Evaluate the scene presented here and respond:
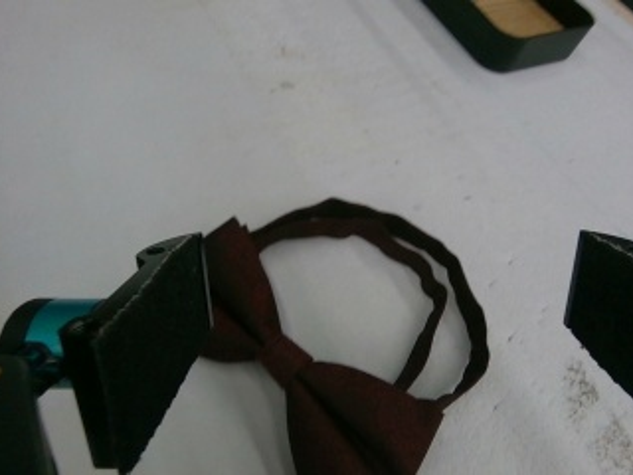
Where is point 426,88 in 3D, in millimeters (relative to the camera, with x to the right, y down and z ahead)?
(74, -100, 284)

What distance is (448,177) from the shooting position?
0.245 m

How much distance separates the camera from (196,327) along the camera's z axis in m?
0.091

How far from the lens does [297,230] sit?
20.8 centimetres

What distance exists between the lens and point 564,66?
32.4 centimetres

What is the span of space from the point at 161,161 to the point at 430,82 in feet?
0.596

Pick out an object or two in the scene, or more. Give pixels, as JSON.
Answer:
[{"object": "bow tie", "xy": [319, 388]}]

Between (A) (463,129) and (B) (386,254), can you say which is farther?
(A) (463,129)

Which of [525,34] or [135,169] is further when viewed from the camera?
[525,34]

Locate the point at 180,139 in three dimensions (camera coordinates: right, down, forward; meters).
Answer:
(-0.071, -0.052, 0.232)

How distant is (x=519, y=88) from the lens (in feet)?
0.986

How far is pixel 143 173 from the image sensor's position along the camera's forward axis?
8.58 inches

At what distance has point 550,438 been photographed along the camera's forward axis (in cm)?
17.6

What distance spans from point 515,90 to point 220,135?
209 mm

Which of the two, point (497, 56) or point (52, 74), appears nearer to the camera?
point (52, 74)

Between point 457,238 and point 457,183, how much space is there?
0.038m

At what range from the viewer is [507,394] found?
7.22 inches

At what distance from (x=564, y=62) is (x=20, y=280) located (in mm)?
382
